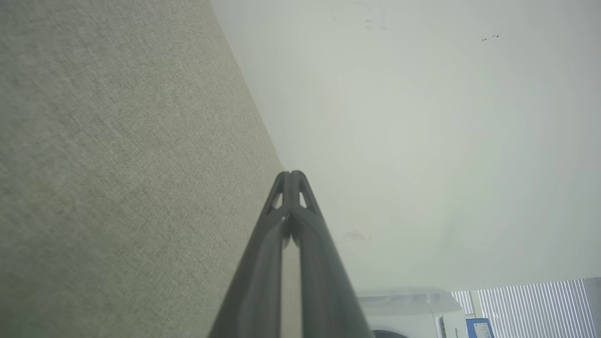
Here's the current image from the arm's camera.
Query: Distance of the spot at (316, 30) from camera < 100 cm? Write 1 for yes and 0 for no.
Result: 1
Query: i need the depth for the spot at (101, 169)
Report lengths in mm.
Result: 116 mm.
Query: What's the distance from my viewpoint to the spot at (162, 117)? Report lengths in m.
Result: 0.157 m.
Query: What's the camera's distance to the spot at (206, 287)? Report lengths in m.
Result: 0.166 m.
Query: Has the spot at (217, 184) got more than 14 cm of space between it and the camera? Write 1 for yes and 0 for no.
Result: 1
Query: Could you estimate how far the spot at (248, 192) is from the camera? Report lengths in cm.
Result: 23.7 cm.
